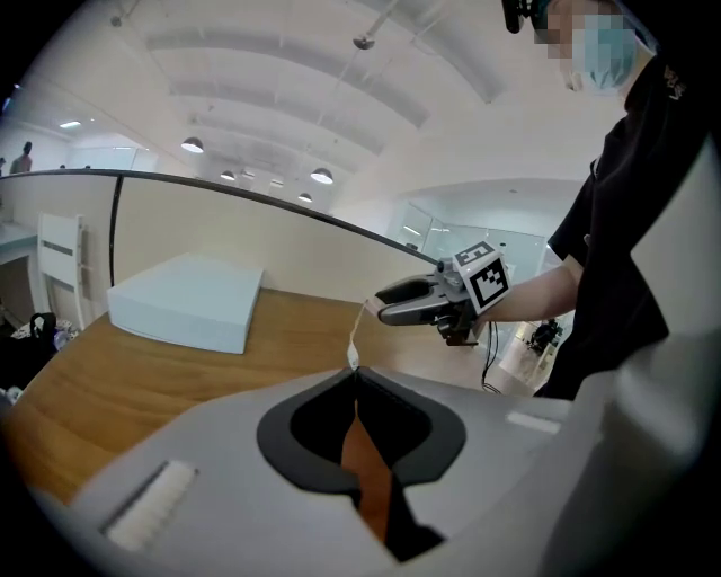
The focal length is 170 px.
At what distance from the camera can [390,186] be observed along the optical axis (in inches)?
131.42

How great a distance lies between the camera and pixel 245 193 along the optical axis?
0.41 meters

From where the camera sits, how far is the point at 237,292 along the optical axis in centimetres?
29.1

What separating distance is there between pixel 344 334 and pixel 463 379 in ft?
1.05

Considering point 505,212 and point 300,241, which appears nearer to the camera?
point 300,241

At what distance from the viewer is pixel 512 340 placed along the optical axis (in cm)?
246.3

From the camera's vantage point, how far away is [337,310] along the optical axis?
540 millimetres

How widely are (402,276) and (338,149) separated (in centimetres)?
485.9

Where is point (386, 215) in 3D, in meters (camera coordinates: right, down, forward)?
(0.670, -1.535, 3.569)

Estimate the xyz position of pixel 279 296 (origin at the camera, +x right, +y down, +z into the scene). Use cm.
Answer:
(-23.2, 3.6, 48.8)

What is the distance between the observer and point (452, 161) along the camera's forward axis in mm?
1962

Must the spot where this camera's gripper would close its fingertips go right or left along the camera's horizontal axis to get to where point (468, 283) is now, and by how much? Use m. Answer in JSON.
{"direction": "right", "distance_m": 0.132}

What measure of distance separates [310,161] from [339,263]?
18.463 feet

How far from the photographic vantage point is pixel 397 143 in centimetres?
318.6

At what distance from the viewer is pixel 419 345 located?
475mm

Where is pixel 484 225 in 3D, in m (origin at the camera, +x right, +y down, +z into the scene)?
(3.050, -1.408, 3.358)

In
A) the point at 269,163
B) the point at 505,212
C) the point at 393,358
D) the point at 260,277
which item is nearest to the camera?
the point at 393,358

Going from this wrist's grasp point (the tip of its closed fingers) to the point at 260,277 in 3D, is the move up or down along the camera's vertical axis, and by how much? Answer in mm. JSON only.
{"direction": "up", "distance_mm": 73}

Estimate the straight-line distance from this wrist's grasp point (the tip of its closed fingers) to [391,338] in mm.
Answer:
378

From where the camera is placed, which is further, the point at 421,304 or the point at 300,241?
the point at 300,241

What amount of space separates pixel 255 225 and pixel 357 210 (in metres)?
4.66

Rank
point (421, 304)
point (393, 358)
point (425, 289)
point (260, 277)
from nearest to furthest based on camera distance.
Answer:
point (421, 304), point (425, 289), point (393, 358), point (260, 277)

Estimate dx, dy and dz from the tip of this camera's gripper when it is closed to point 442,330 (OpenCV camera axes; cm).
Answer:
(12.9, 2.0, 14.0)

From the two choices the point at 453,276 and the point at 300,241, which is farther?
the point at 300,241

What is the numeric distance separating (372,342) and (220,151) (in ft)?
22.76

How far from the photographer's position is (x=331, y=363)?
0.29m

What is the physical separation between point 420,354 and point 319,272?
0.41m
